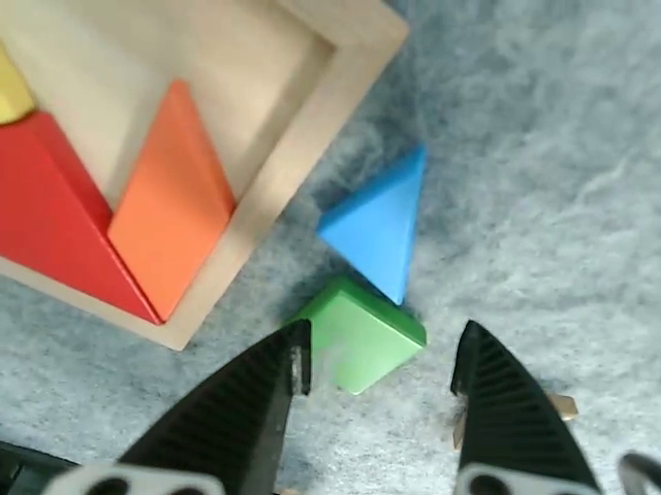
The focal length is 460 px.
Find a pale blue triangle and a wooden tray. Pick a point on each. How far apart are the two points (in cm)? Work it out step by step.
Pale blue triangle: at (370, 227), depth: about 11.7 cm
Wooden tray: at (279, 71), depth: about 10.1 cm
Gap across the image: about 3.9 cm
Depth gap = 11.7 - 10.1 = 1.6 cm
Total distance = sqrt(gap across the image^2 + depth gap^2) = sqrt(3.9^2 + 1.6^2) = 4.2 cm
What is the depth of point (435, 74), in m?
0.10
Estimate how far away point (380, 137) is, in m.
0.11
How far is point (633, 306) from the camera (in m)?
0.14
